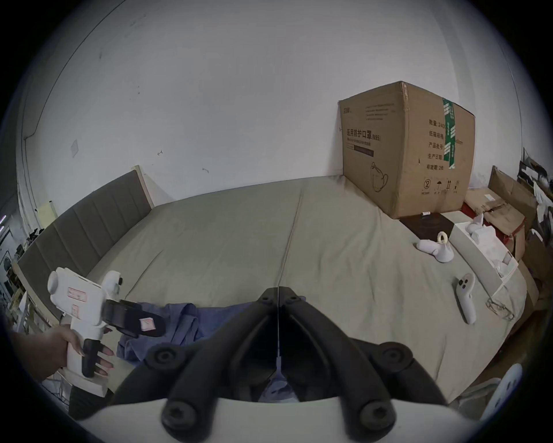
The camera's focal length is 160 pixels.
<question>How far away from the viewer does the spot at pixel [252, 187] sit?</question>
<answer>roughly 101.3 centimeters</answer>
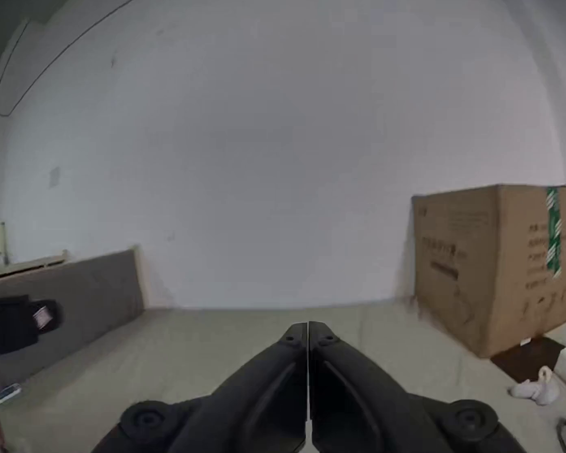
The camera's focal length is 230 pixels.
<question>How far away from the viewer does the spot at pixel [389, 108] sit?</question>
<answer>roughly 97.2 centimeters</answer>
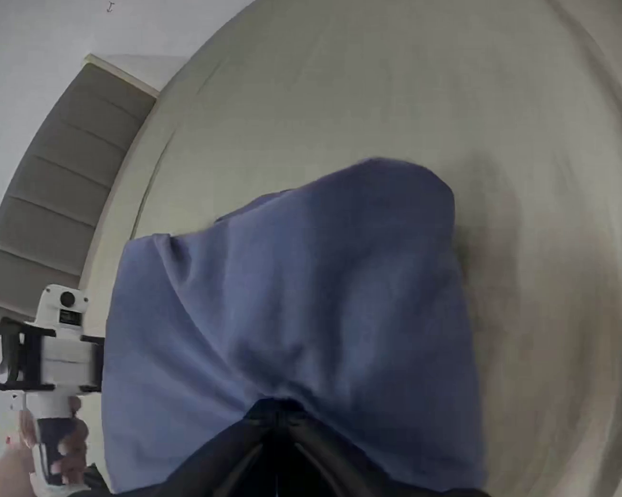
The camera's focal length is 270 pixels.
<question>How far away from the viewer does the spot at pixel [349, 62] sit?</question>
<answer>roughly 17.2 centimeters</answer>
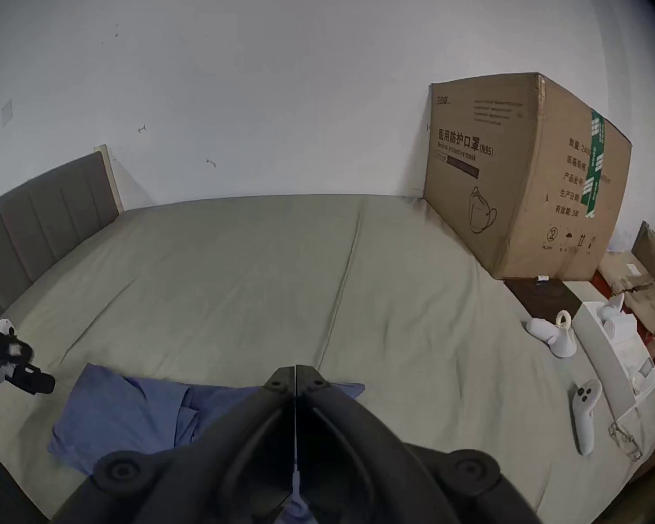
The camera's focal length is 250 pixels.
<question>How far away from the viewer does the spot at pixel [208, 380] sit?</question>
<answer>roughly 30.4 centimeters</answer>
